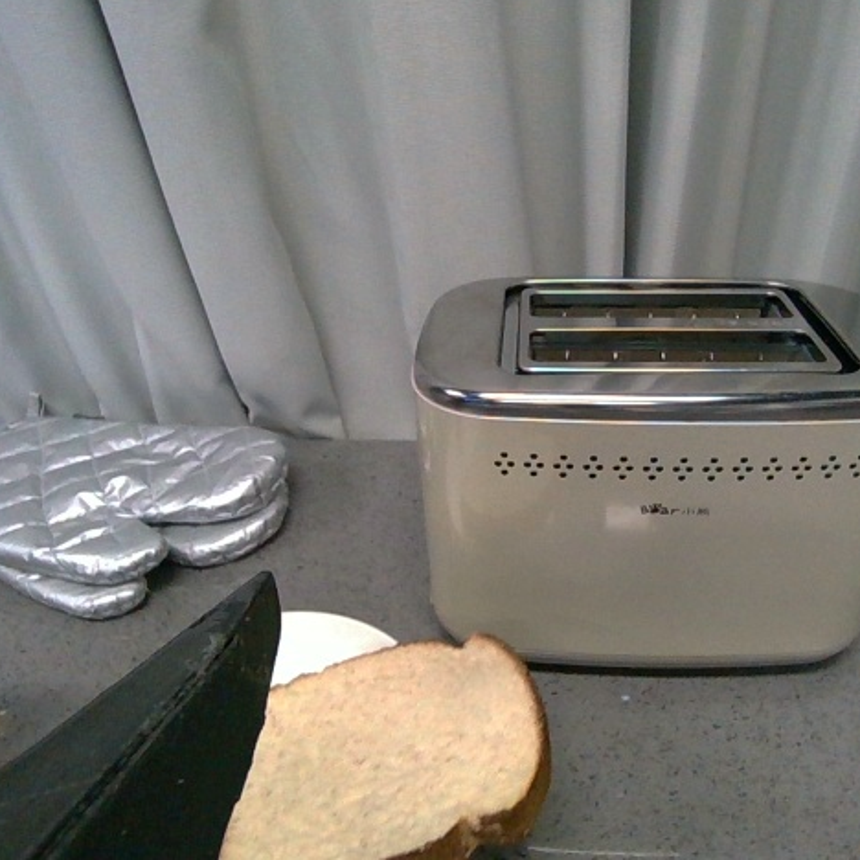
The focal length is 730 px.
Before grasping the bread seen at (397,759), does the gripper need to go left? Yes or no? yes
Fingertips: closer than 0.1 metres to the toaster seen at (671,476)? Yes or no? no
Along the approach axis only, how far from the fingertips to the bread seen at (397,759)? 0.110 metres
How big a vertical shift, in the tool frame, aims the gripper at the bread seen at (397,759)? down: 0.192 metres
